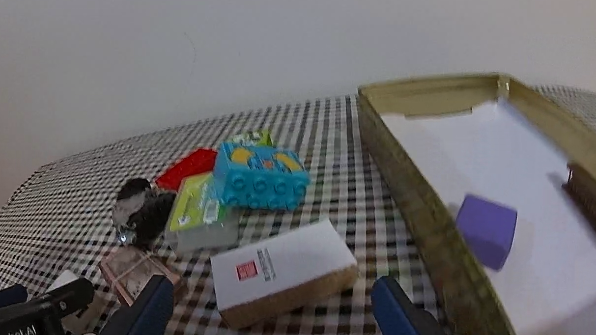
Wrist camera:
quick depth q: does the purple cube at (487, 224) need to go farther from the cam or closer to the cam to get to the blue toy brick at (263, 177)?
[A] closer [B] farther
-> [B]
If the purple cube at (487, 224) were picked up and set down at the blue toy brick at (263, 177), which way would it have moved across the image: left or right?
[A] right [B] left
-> [B]
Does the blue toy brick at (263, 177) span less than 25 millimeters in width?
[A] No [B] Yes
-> [A]
